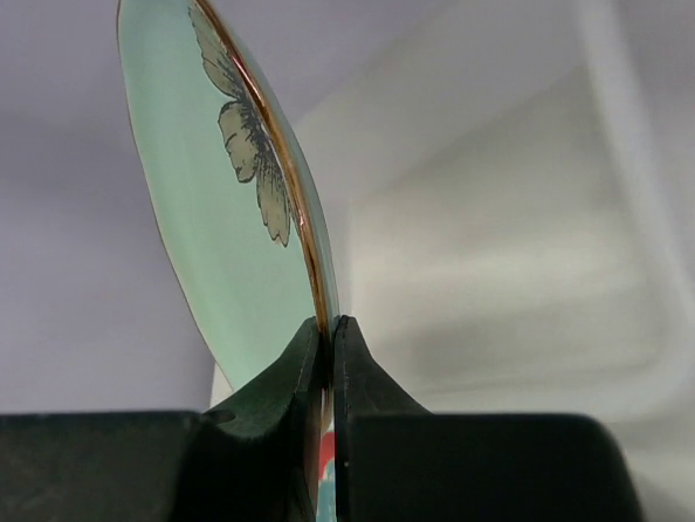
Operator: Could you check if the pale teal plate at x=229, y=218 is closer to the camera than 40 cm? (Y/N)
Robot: Y
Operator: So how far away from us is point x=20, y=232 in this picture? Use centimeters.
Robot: Looks like 70.1 cm.
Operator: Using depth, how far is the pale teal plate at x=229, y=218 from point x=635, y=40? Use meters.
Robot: The distance is about 0.352 m.
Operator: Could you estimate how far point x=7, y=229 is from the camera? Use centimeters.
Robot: The depth is 69.2 cm.
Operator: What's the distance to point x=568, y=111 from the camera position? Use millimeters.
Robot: About 390 mm from the camera.
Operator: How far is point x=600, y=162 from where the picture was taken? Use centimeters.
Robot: Approximately 35.9 cm.
